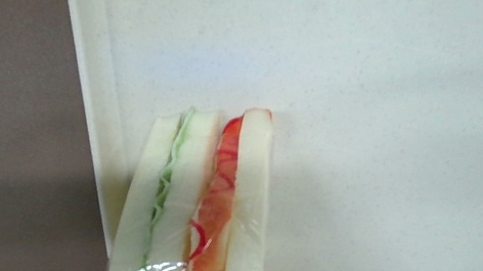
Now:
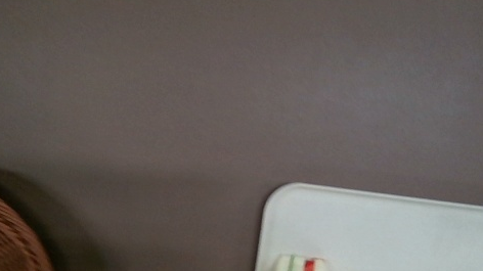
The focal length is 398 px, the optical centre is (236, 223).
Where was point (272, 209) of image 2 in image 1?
[111, 7]
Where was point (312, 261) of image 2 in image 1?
[240, 118]
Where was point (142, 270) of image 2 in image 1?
out of view
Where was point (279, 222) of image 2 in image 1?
[137, 38]
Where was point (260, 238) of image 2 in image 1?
[104, 92]
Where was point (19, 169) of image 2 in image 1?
out of view
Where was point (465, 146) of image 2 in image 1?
out of view
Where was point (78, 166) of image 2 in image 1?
out of view
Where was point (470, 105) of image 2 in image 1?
out of view
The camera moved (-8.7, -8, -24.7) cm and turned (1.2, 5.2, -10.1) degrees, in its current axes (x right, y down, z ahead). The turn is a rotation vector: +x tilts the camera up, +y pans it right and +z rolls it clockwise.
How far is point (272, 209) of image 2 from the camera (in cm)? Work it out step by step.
Match in image 1: (111, 7)
Lens distortion: small
With the camera's turn undone = (111, 7) rotated by (-1.2, -5.2, 10.1) degrees = (112, -10)
Parallax in y = -10 − 209 = -219 px
Pixels from centre = -10 − 223 = -233 px
Depth = (focal length × move down − pixels from centre × move ahead) / parallax = (398 × (-8) − (-233) × (-24.7)) / (-219) = (-3184 − 5755.1) / (-219) = -8939.1 / (-219) = 40.8 cm
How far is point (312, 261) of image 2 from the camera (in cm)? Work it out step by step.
Match in image 1: (240, 118)
Lens distortion: small
With the camera's turn undone = (240, 118) rotated by (-1.2, -5.2, 10.1) degrees = (222, 126)
Parallax in y = 126 − 261 = -135 px
Pixels from centre = 126 − 223 = -97 px
Depth = (focal length × move down − pixels from centre × move ahead) / parallax = (398 × (-8) − (-97) × (-24.7)) / (-135) = (-3184 − 2395.9) / (-135) = -5579.9 / (-135) = 41.3 cm
